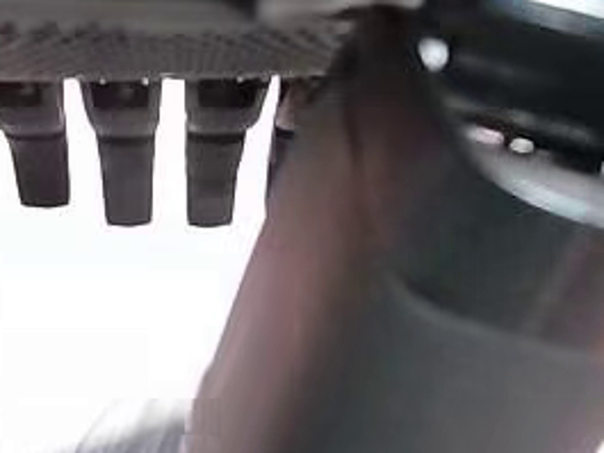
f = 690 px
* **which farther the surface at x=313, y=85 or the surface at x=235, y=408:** the surface at x=313, y=85
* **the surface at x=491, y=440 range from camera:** 5.6 cm
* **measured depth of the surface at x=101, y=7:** 6.0 cm
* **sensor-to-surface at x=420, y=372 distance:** 5.4 cm
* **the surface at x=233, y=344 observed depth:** 7.1 cm
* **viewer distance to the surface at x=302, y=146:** 6.4 cm
